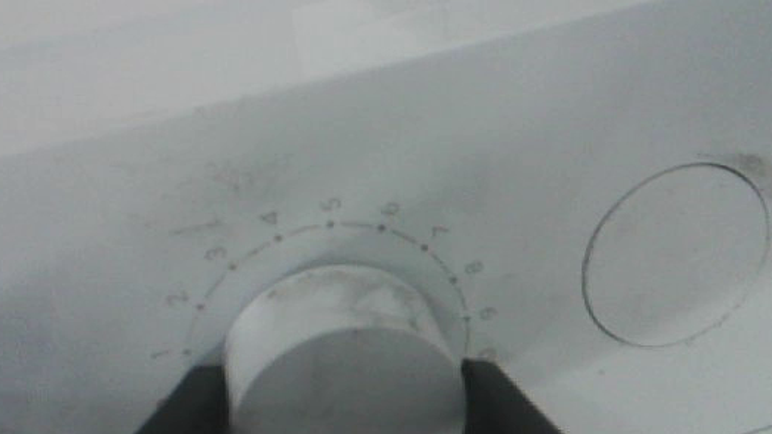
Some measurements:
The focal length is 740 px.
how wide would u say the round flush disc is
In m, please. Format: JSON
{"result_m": 0.036}
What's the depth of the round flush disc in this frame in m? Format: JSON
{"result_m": 0.130}
